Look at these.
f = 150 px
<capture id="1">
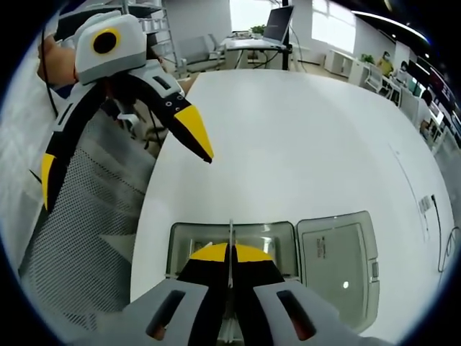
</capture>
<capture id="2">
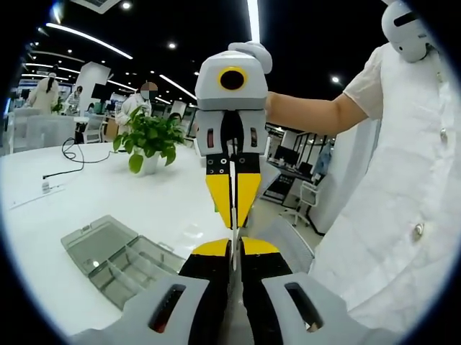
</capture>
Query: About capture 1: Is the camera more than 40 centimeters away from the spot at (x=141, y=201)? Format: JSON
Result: {"answer": false}
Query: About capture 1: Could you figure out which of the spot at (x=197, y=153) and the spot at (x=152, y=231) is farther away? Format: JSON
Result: {"answer": "spot at (x=152, y=231)"}
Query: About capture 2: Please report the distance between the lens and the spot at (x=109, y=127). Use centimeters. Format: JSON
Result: {"answer_cm": 318.0}
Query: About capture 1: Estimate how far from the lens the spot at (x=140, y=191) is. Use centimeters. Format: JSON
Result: {"answer_cm": 22.8}
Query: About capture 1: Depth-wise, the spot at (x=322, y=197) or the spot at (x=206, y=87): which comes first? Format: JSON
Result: {"answer": "spot at (x=322, y=197)"}
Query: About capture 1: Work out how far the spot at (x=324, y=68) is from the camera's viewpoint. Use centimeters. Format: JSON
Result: {"answer_cm": 312.5}
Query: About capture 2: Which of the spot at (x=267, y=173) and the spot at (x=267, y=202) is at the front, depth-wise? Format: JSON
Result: {"answer": "spot at (x=267, y=173)"}
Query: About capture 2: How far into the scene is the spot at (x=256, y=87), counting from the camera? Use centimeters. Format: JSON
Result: {"answer_cm": 13.8}
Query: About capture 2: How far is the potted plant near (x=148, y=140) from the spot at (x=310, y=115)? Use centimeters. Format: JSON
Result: {"answer_cm": 62.3}
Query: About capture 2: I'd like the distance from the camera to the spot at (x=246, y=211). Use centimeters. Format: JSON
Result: {"answer_cm": 12.0}
